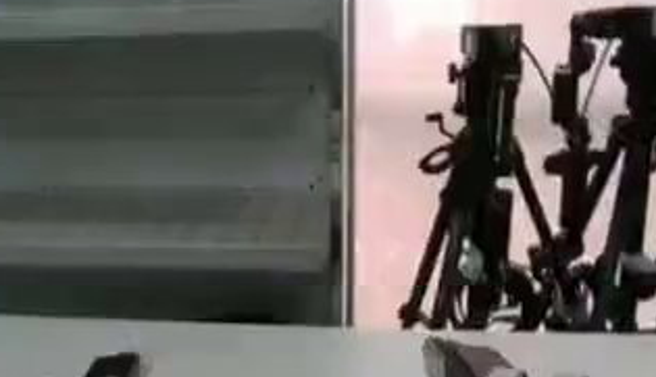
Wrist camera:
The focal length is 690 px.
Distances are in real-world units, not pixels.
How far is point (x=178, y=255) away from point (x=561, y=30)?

949mm

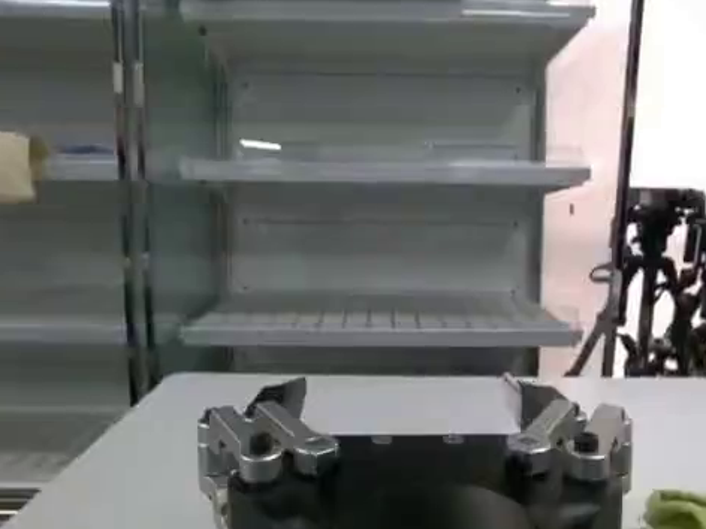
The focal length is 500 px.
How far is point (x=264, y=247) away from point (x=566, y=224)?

888mm

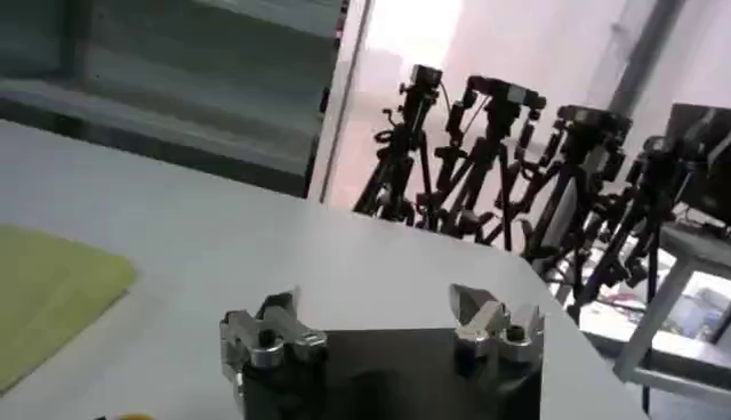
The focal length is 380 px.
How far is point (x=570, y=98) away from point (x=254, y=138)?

1241mm

